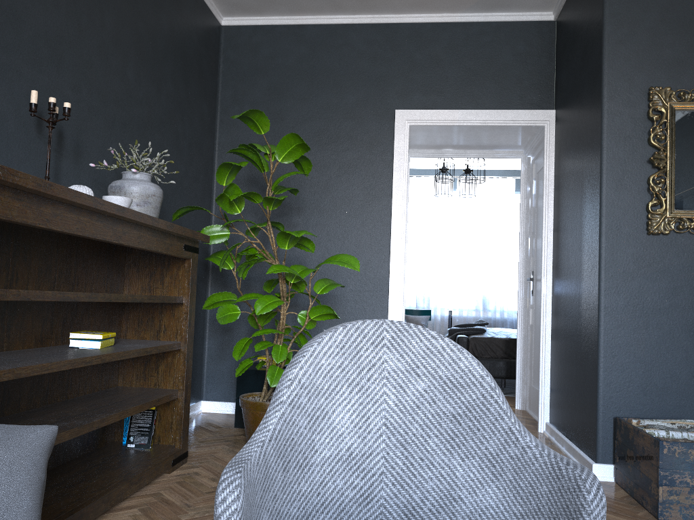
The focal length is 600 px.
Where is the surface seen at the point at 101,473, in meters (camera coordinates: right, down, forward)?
(-1.03, 0.86, 2.52)

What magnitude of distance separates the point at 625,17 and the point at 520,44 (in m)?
1.25

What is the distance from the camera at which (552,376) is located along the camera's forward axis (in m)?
4.12

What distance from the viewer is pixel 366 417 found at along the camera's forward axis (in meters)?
1.24

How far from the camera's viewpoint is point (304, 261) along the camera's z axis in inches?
175

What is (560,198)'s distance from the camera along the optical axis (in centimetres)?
405

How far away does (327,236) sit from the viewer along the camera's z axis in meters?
4.44

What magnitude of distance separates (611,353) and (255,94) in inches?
122

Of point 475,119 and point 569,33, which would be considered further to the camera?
point 475,119

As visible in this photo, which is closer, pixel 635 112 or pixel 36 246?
pixel 36 246

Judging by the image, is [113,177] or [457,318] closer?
[113,177]

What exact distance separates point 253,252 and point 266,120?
75 cm

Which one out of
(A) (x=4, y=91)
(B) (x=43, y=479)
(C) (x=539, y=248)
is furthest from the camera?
(C) (x=539, y=248)

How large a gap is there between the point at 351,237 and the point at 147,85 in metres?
1.74

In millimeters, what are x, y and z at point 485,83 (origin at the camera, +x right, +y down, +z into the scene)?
(1010, -1357, 4380)

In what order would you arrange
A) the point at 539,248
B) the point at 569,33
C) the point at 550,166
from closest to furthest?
the point at 569,33 < the point at 550,166 < the point at 539,248

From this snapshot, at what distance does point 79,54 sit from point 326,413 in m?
2.32

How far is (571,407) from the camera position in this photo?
11.7 ft

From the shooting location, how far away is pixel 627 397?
3.06m

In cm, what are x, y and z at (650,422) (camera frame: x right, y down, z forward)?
(140, 71, 276)

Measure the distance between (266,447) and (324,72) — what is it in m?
3.90

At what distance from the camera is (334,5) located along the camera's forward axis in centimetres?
437

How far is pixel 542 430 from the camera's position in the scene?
164 inches
